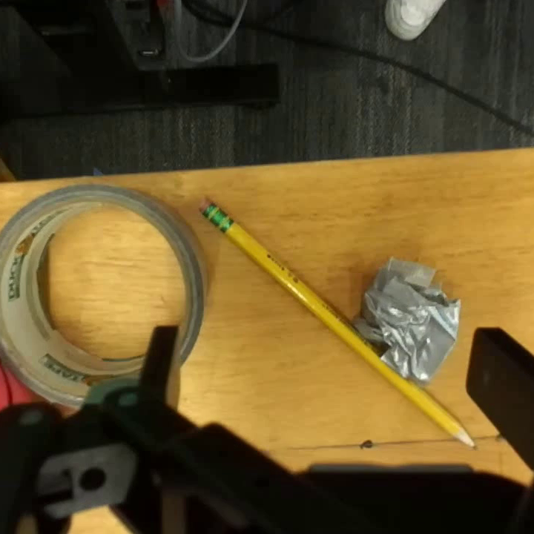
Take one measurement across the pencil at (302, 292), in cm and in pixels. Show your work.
Real size ≈ 18.2 cm
Endpoints: (203, 203), (475, 447)
Size in the image = √((475 − 203)² + (447 − 203)²) = 365 px
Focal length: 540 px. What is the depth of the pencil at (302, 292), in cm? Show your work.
Depth = focal length × real size ÷ size in the image = 540 × 18.2 ÷ 365 = 26.9 cm
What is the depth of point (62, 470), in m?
0.11
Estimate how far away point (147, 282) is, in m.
0.27
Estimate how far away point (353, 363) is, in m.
0.27
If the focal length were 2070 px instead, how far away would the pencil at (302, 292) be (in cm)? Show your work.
Depth = focal length × real size ÷ size in the image = 2070 × 18.2 ÷ 365 = 103.2 cm
